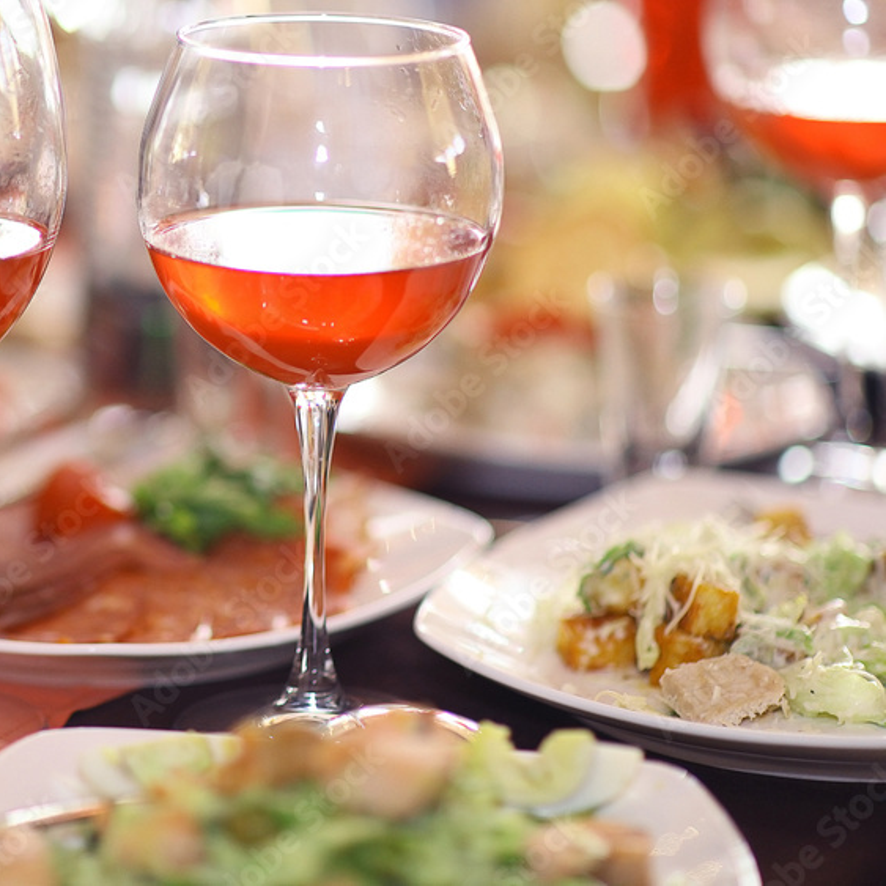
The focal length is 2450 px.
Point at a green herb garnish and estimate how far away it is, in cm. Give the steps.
Position in the image: (219, 499)
Edge pixels: (134, 502), (301, 490)
Size in pixels = √((301 - 134)² + (502 - 490)²) = 167 px
Actual size ≈ 5.2 cm
Depth = focal length · actual size / size in pixels = 2450 · 5.2 / 167 = 76.3 cm
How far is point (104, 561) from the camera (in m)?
0.723
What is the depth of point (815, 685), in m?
0.625
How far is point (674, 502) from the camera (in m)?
0.769
